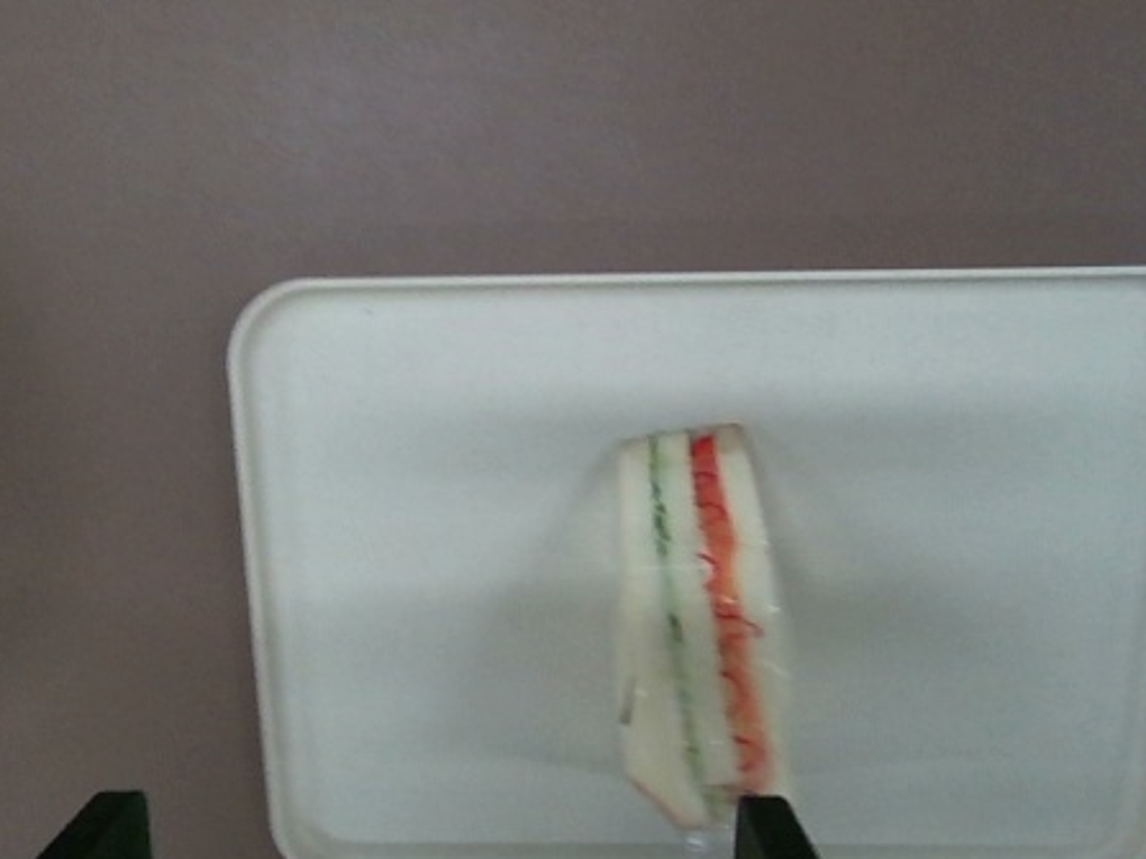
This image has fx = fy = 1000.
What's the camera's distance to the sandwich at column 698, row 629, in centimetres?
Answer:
34.5
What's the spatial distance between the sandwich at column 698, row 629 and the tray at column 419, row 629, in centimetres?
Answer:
12.7
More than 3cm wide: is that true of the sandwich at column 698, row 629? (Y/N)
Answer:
Y
